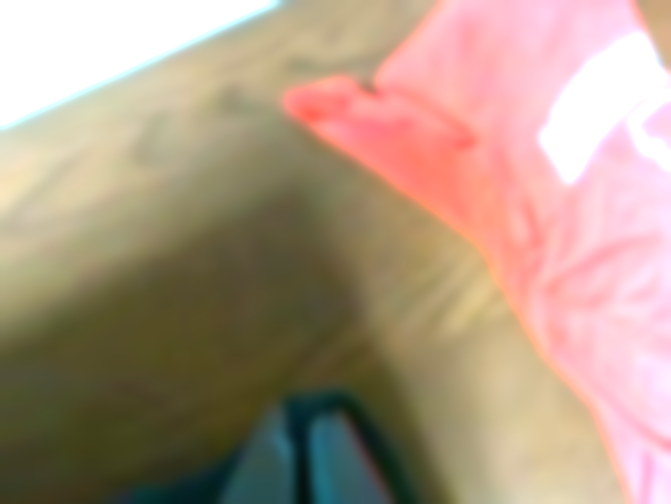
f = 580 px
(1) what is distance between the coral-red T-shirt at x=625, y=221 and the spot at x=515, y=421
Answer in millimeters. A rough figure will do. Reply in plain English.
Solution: It comes to 181 mm.
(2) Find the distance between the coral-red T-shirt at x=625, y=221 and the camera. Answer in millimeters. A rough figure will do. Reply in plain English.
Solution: It's about 472 mm away.
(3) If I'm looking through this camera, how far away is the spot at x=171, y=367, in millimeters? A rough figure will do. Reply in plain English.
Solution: Estimated at 465 mm.
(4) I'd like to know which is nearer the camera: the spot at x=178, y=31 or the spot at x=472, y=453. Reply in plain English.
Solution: The closer one is the spot at x=472, y=453.
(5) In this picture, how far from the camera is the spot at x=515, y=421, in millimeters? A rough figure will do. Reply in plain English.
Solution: It's roughly 446 mm from the lens.
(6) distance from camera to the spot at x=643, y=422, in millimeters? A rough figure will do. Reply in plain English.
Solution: Estimated at 437 mm.
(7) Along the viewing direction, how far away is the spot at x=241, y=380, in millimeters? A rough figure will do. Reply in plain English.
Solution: 460 mm, roughly.
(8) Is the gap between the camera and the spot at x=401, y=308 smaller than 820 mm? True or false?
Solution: true
